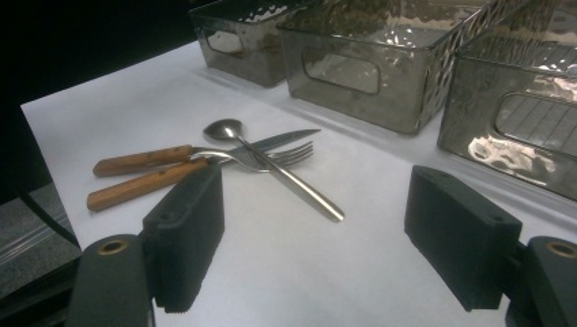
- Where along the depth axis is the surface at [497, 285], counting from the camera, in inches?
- About 2.8 in.
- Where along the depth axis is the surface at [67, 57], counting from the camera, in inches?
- About 39.7 in.
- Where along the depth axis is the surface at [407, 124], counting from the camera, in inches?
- About 9.6 in.
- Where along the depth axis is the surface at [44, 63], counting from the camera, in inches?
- About 39.1 in.
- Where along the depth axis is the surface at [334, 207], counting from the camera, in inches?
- About 8.1 in.
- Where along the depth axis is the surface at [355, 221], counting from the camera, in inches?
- About 7.7 in.
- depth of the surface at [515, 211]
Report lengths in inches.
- 7.2 in or so.
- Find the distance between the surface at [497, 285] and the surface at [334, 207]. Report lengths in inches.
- Around 5.3 in, point to point.
